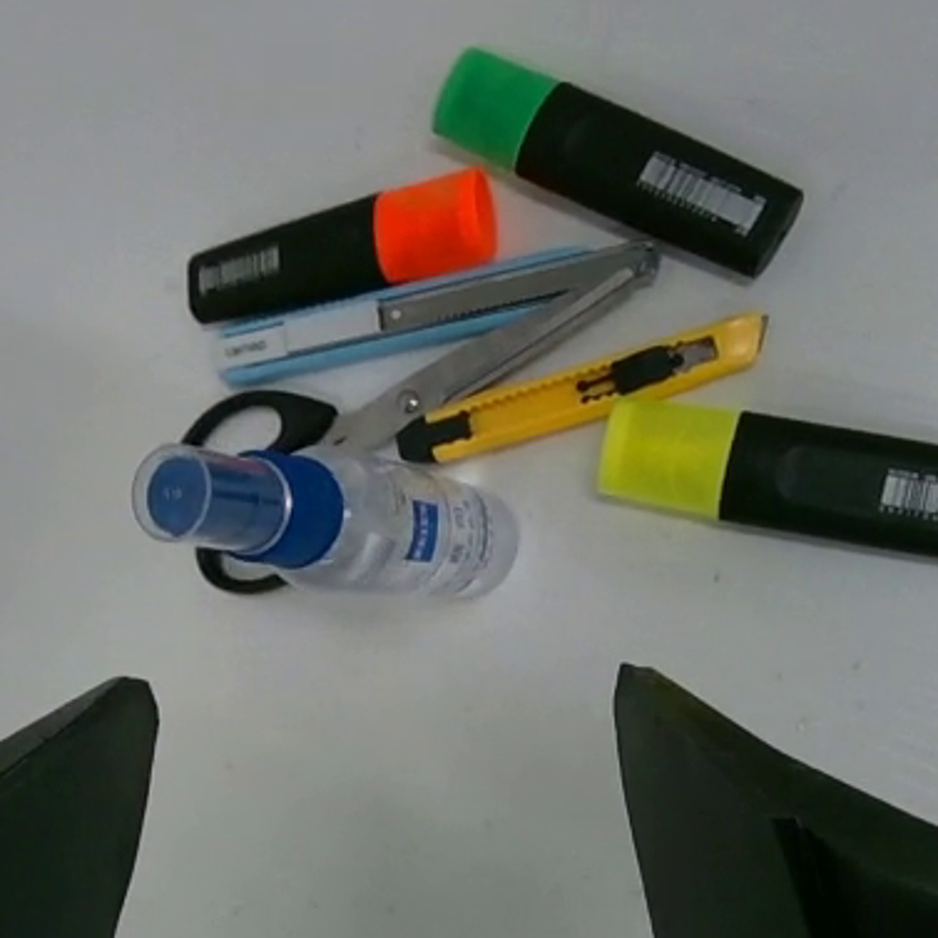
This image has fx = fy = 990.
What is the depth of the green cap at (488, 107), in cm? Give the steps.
Real span ≈ 2.5 cm
Edges: (467, 147), (511, 64)
Span in the image = sqrt((511 - 467)^2 + (147 - 64)^2) = 94 px
Depth = focal length * real span / span in the image = 990 * 2.5 / 94 = 26.3 cm
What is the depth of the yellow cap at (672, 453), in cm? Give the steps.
Real span ≈ 3.0 cm
Edges: (606, 439), (725, 465)
Span in the image = sqrt((725 - 606)^2 + (465 - 439)^2) = 122 px
Depth = focal length * real span / span in the image = 990 * 3.0 / 122 = 24.3 cm
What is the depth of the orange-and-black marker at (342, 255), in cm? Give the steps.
Real span ≈ 2.6 cm
Edges: (330, 211), (353, 295)
Span in the image = sqrt((353 - 330)^2 + (295 - 211)^2) = 87 px
Depth = focal length * real span / span in the image = 990 * 2.6 / 87 = 29.6 cm
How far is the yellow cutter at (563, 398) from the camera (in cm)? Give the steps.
Real span ≈ 10.2 cm
Edges: (398, 448), (763, 339)
Span in the image = sqrt((763 - 398)^2 + (448 - 339)^2) = 381 px
Depth = focal length * real span / span in the image = 990 * 10.2 / 381 = 26.5 cm
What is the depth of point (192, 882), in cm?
32.1
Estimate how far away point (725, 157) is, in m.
0.246
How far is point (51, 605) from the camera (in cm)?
35.4
